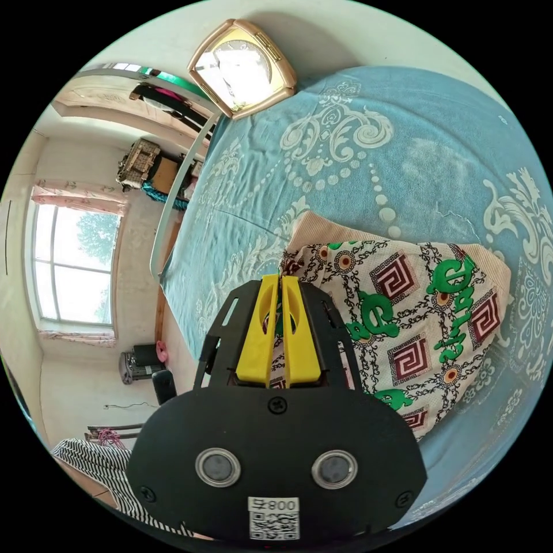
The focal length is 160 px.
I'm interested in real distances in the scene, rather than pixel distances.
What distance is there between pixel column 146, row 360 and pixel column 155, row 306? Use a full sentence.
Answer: From pixel column 146, row 360 to pixel column 155, row 306 it is 1.29 meters.
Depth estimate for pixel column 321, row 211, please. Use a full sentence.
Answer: The depth of pixel column 321, row 211 is 0.24 meters.
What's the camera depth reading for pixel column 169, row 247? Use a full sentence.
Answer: From the look of it, pixel column 169, row 247 is 2.63 meters from the camera.
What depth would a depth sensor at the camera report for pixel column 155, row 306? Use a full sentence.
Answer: Relative to the camera, pixel column 155, row 306 sits at a depth of 2.91 meters.
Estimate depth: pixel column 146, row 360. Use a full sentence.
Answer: The depth of pixel column 146, row 360 is 2.67 meters.
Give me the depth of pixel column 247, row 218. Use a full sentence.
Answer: The depth at pixel column 247, row 218 is 0.36 meters.
